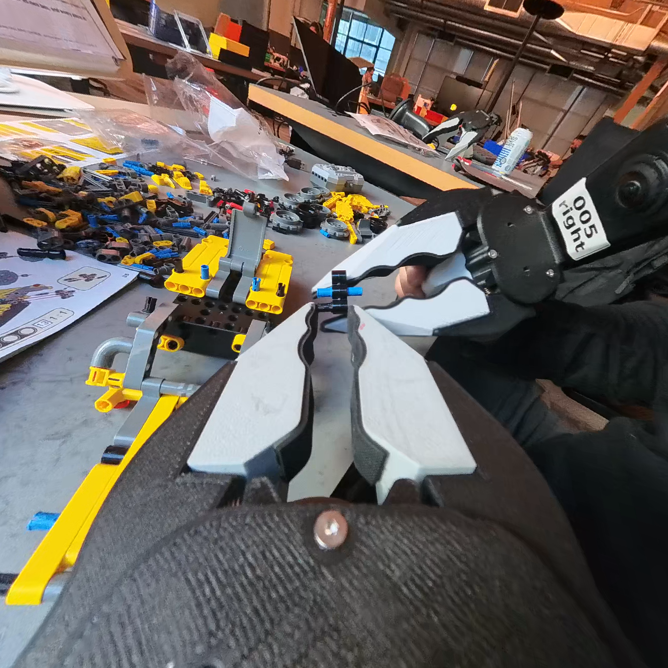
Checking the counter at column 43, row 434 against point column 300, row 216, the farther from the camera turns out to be point column 300, row 216.
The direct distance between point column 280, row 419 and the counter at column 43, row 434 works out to 12.5cm.
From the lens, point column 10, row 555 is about 9.5cm away.
